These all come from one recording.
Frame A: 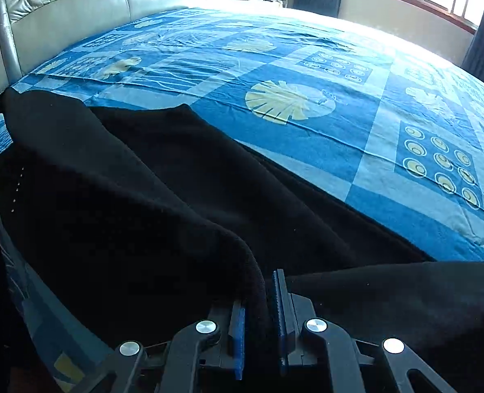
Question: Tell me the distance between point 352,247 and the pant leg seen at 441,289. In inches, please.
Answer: ~3.2 inches

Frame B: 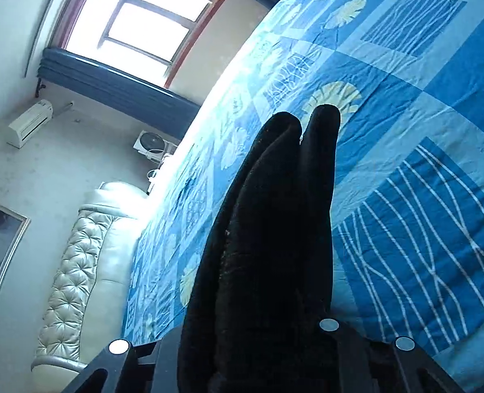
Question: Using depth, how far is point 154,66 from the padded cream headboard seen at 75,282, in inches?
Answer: ~109.9 inches

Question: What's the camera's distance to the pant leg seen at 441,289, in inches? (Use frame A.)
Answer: ~5.1 inches

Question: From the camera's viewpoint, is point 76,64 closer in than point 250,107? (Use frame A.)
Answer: nope

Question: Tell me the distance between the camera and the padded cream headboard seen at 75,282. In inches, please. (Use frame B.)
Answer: ~52.8 inches

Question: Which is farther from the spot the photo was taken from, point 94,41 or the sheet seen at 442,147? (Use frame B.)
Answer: point 94,41

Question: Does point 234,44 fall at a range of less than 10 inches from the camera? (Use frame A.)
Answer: nope

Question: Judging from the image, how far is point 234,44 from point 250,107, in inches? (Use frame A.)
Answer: ~13.9 inches

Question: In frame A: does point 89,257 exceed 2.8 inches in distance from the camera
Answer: yep

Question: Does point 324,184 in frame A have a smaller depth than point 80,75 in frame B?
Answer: yep

